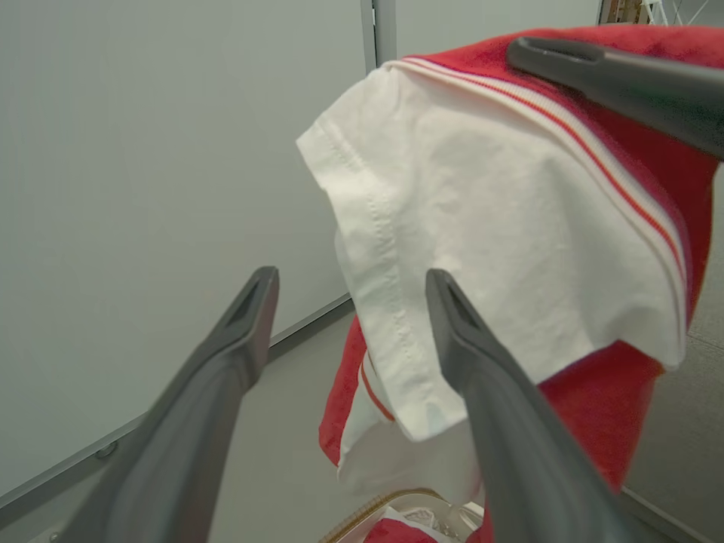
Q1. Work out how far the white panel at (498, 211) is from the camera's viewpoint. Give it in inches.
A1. 5.1

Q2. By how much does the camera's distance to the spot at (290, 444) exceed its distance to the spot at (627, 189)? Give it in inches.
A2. 20.7

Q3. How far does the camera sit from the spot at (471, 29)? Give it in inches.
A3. 32.8

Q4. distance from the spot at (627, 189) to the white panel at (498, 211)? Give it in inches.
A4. 1.6

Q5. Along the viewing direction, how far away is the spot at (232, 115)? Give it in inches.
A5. 21.4

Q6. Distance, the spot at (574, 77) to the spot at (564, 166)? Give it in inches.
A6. 1.1

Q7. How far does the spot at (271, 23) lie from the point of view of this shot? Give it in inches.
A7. 20.9

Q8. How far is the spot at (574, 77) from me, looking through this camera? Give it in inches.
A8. 4.6

